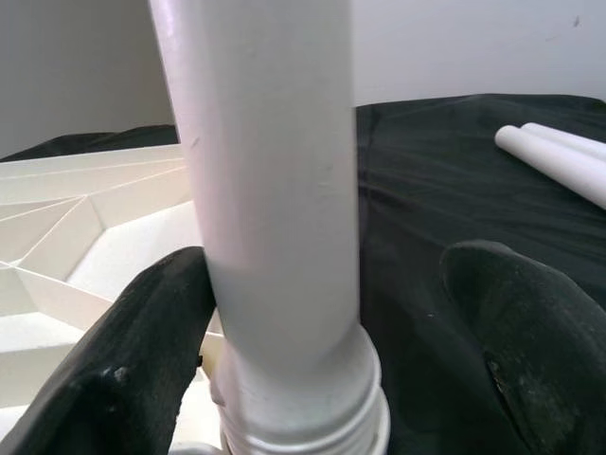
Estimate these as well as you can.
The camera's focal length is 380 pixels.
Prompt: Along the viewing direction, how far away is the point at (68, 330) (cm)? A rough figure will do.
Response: ~21 cm

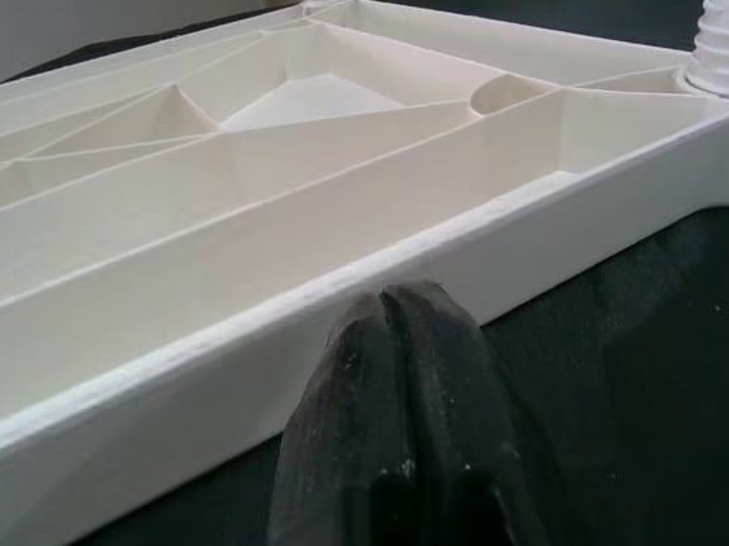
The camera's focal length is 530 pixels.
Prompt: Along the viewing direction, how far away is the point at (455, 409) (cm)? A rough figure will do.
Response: ~6 cm

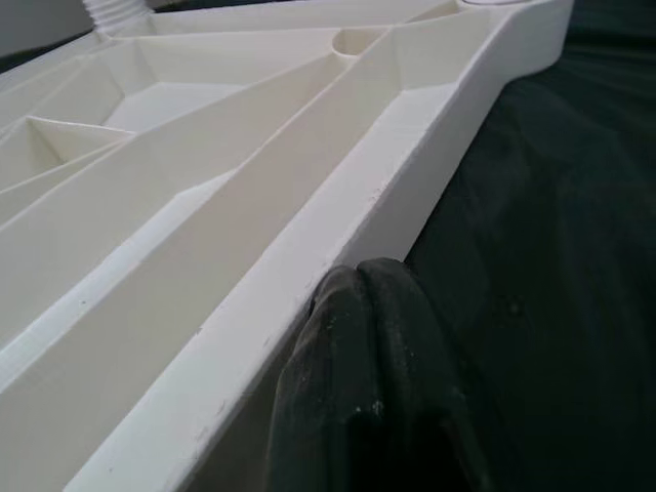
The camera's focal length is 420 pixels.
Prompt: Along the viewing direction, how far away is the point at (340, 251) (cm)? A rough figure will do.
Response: ~10 cm

